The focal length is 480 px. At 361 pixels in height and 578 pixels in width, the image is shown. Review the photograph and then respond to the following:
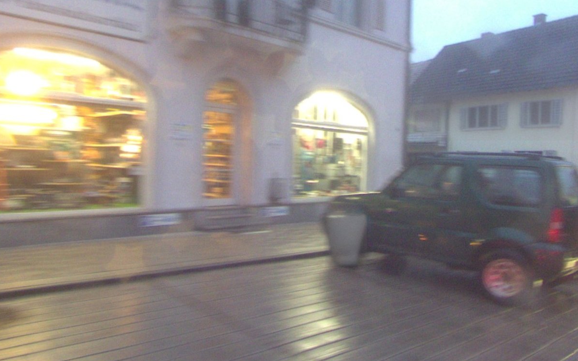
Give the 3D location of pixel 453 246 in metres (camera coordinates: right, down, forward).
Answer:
(2.02, 0.78, 5.92)

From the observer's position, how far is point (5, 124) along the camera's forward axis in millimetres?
7730

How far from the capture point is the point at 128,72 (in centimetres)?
808

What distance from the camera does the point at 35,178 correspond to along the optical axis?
7.99m

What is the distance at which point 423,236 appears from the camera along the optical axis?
6.14 metres

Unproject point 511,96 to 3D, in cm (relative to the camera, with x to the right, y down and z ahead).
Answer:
(1202, -437, 2601)

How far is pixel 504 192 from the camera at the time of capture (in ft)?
21.9

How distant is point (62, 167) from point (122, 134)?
47.4 inches

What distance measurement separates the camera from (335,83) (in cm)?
1163

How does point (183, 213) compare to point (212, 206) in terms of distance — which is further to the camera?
point (212, 206)

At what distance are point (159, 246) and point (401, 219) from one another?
3.60m

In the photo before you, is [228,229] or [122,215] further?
[228,229]

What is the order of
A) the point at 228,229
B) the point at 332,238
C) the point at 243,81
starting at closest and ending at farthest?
1. the point at 332,238
2. the point at 228,229
3. the point at 243,81

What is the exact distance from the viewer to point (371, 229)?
6671mm

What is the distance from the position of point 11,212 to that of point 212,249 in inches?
119

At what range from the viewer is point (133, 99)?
926 centimetres

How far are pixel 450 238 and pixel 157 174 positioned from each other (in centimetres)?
509

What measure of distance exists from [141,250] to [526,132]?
23755 mm

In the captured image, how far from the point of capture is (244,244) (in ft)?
25.4

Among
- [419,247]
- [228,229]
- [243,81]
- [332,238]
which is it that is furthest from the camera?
[243,81]

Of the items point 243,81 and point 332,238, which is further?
point 243,81

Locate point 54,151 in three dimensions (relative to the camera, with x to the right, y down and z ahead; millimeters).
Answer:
(-3956, -462, 7978)

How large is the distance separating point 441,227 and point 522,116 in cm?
2318
